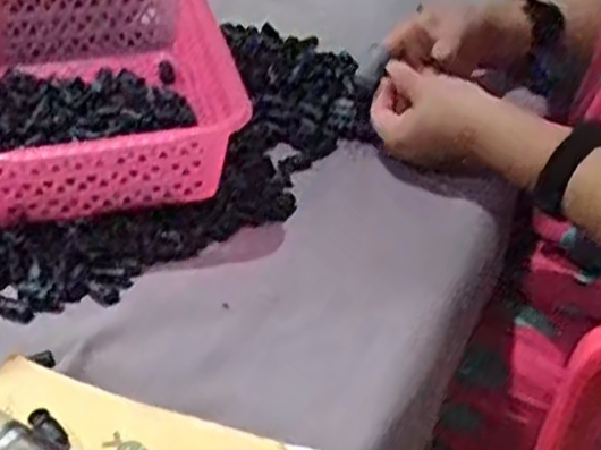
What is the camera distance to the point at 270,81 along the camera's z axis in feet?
2.594

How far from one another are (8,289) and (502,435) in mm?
426

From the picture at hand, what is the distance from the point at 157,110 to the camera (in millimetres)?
712

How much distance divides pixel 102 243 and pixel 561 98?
540mm

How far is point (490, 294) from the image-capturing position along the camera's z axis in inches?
28.39

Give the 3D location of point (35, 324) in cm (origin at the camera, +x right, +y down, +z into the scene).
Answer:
(-16.9, 6.3, 55.4)

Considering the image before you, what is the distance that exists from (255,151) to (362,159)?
9.5cm

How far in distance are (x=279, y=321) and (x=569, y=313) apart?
26.5cm

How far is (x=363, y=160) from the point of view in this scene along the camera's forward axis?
29.40 inches

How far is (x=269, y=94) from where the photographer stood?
2.531ft

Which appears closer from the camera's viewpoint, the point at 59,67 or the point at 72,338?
the point at 72,338

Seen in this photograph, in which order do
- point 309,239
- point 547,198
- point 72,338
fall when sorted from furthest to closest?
point 547,198 → point 309,239 → point 72,338

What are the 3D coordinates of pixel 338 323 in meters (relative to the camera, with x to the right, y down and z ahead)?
(0.024, 0.064, 0.572)

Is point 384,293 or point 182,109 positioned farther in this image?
point 182,109

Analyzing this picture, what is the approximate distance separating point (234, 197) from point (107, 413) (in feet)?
0.726

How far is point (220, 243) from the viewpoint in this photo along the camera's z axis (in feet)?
2.071

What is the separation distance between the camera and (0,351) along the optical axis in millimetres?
543

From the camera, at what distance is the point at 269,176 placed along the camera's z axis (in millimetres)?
706

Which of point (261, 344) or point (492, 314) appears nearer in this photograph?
point (261, 344)

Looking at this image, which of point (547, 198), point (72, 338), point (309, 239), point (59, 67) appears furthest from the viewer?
point (59, 67)

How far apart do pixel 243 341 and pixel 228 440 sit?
95mm

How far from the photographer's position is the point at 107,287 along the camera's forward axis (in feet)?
1.872

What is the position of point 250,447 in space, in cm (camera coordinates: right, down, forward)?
(-2.7, 12.1, 47.7)
